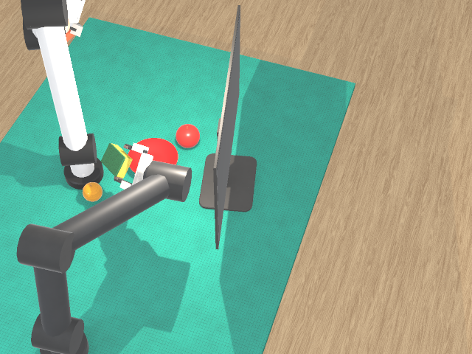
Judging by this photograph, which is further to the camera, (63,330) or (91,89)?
(91,89)

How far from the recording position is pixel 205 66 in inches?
105.24

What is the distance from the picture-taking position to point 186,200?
2.307 meters

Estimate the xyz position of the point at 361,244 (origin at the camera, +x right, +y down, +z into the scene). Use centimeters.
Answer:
(52.8, 28.4, 304.6)

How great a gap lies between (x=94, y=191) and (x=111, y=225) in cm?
47.1

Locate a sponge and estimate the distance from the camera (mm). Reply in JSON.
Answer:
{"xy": [116, 160], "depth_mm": 2159}

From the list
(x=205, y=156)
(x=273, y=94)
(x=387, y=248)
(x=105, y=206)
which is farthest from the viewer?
(x=387, y=248)

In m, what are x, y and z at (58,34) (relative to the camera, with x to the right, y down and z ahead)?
(-0.468, -0.377, 1.914)

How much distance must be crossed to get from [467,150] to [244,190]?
1481 mm

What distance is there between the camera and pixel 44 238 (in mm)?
1681

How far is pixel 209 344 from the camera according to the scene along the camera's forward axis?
6.613 ft

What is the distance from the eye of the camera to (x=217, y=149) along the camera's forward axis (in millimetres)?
1824

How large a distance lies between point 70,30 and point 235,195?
73.7cm

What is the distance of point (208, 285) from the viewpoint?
212.7 cm

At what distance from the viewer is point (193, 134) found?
2388 mm

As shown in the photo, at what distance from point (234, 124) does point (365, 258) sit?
1.011 metres

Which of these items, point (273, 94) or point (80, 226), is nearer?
point (80, 226)

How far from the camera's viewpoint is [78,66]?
2669 millimetres
